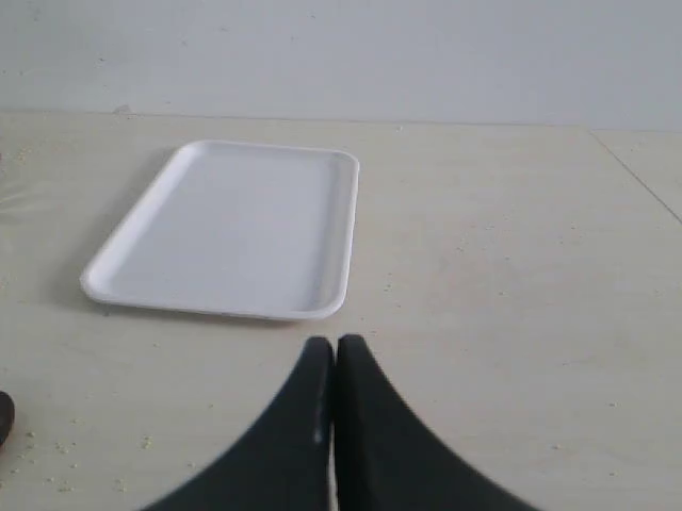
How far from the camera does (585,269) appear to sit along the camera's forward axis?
446 millimetres

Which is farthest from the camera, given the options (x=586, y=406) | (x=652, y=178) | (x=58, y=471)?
(x=652, y=178)

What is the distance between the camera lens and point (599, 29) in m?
0.614

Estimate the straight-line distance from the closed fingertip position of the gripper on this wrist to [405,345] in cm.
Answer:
25.2

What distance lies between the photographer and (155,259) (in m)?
0.425

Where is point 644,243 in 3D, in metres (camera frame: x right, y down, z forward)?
(0.279, 0.009, 0.485)

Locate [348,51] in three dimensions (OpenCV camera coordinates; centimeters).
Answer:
(1.2, -21.5, 62.4)

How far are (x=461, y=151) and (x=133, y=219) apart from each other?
0.376m

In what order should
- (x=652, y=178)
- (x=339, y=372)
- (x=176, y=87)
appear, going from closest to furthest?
1. (x=339, y=372)
2. (x=652, y=178)
3. (x=176, y=87)

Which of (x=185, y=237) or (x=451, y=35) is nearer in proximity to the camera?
(x=185, y=237)

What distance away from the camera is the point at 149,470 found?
0.280 meters

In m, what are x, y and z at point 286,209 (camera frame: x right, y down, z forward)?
(-0.050, -0.023, 0.497)

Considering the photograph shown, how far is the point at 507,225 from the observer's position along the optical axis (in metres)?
0.498

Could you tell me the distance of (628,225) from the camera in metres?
0.510

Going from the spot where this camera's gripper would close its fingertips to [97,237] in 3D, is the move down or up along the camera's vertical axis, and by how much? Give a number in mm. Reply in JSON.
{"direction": "up", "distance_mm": 28}

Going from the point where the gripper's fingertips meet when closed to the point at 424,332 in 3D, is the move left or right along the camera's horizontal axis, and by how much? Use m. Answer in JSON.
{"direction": "right", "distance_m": 0.062}

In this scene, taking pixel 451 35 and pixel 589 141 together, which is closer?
pixel 451 35

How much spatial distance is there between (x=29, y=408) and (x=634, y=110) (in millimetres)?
721

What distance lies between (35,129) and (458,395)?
1.804 ft

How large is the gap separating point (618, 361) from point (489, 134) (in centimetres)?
37.7

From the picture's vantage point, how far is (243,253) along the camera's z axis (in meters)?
0.437

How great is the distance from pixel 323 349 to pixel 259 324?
0.900ft

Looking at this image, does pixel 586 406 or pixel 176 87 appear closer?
pixel 586 406

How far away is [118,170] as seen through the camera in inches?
21.24

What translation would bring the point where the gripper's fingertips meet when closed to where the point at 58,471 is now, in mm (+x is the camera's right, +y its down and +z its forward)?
(-146, 92, 156)

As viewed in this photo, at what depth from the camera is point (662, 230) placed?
1.660 ft

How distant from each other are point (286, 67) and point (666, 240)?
44.4cm
